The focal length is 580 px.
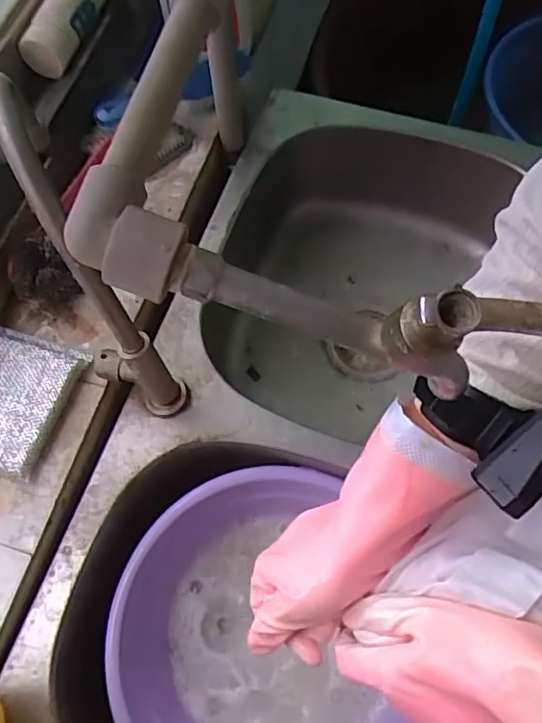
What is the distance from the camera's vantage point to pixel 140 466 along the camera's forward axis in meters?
0.518

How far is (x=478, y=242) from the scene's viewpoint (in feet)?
2.446

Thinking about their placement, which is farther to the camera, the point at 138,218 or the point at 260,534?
the point at 260,534

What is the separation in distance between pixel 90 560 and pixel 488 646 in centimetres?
32.4

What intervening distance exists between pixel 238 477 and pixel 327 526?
0.164 metres

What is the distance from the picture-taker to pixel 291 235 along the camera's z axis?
2.565 ft

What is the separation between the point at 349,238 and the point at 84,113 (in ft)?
1.222

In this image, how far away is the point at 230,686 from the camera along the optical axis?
22.04 inches

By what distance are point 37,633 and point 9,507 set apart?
0.104 metres

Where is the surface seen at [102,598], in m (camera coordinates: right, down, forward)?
(-0.146, 0.204, 0.501)

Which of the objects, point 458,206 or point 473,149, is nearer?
point 473,149

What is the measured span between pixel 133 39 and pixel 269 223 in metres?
0.265

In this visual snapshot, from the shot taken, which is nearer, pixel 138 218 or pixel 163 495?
pixel 138 218

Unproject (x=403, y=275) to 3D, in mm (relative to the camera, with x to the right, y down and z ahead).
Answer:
(189, -123, 821)

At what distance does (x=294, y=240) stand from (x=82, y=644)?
53.6 cm

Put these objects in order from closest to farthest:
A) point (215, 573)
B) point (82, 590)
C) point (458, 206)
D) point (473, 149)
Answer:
1. point (82, 590)
2. point (215, 573)
3. point (473, 149)
4. point (458, 206)

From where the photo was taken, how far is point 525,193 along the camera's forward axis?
1.123ft

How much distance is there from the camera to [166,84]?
0.759ft

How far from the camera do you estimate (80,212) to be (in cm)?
24.4

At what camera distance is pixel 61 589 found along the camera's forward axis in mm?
484

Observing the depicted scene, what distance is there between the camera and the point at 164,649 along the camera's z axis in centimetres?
56.8

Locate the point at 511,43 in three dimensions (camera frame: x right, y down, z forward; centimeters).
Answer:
(43.6, -57.6, 103.8)

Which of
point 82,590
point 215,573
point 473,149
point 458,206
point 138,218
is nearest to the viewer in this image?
point 138,218
